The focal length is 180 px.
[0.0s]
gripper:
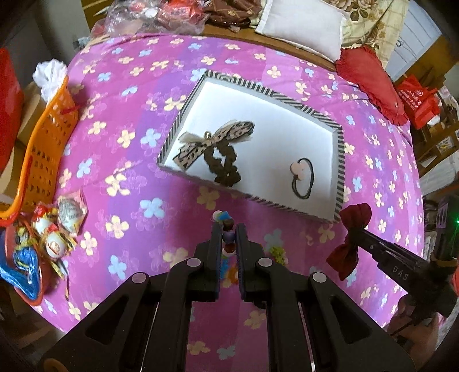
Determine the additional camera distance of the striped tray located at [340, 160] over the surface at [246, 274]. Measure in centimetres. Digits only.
24.4
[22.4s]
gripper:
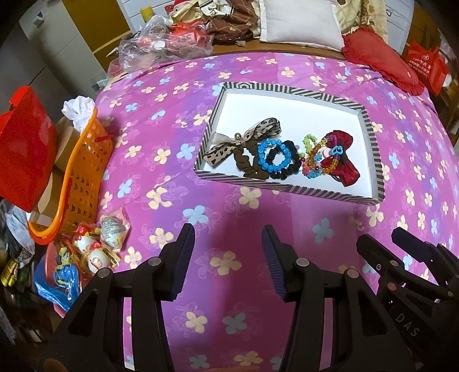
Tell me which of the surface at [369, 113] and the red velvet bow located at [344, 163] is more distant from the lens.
surface at [369, 113]
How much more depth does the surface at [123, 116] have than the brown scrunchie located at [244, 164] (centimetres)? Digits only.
12.9
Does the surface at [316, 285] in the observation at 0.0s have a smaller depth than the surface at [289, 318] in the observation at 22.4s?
yes
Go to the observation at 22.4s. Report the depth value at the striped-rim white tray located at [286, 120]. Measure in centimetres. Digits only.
32.4
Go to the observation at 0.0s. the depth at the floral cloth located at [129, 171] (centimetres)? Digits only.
26.4
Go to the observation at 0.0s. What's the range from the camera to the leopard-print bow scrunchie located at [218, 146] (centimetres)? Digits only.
28.8
